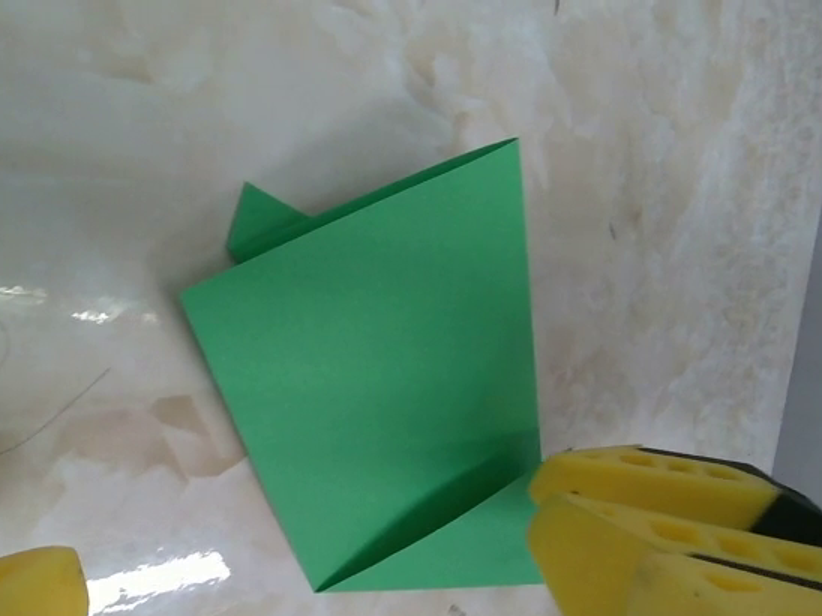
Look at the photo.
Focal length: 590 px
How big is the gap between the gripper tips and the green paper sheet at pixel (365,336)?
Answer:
6.2 cm.
